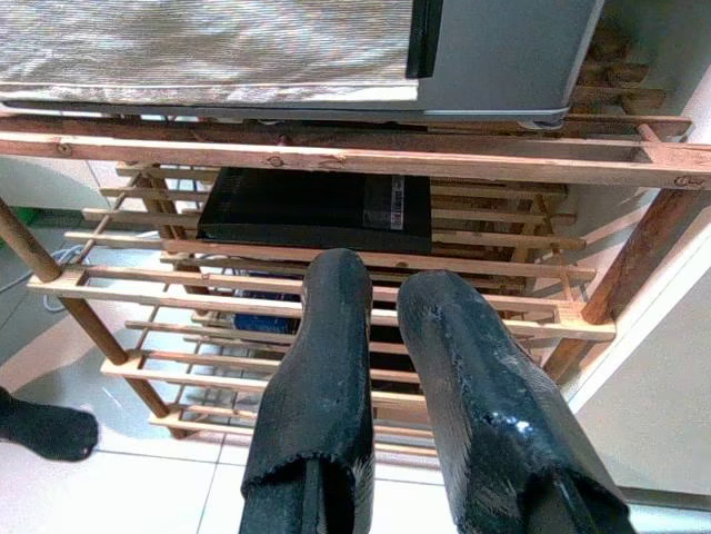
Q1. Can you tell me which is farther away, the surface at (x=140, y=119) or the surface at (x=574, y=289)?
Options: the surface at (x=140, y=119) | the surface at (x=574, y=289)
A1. the surface at (x=574, y=289)

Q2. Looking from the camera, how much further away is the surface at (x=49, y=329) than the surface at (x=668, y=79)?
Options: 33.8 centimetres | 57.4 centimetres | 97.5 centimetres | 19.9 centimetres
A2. 57.4 centimetres

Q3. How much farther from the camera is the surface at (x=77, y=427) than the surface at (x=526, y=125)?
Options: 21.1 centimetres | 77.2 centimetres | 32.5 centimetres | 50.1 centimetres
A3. 50.1 centimetres

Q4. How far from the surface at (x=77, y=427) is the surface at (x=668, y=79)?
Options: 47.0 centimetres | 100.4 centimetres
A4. 100.4 centimetres

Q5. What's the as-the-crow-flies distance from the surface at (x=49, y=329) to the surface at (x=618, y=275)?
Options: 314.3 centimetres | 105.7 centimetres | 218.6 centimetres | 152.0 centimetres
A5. 105.7 centimetres

